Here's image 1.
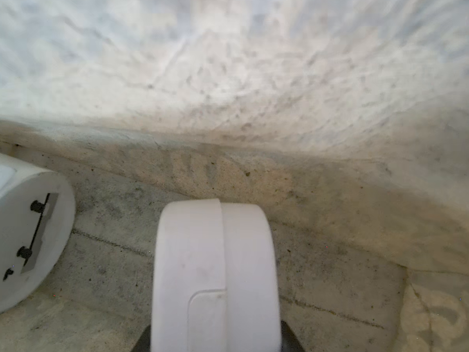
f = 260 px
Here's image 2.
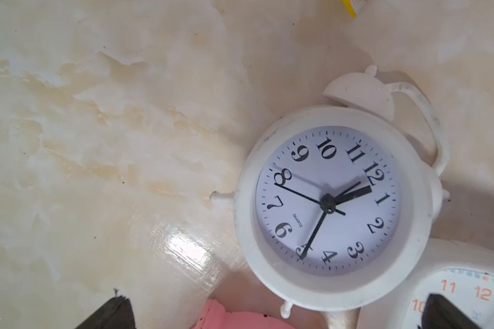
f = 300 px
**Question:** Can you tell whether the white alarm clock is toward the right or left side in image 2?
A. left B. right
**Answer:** B

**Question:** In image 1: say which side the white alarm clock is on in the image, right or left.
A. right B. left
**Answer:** B

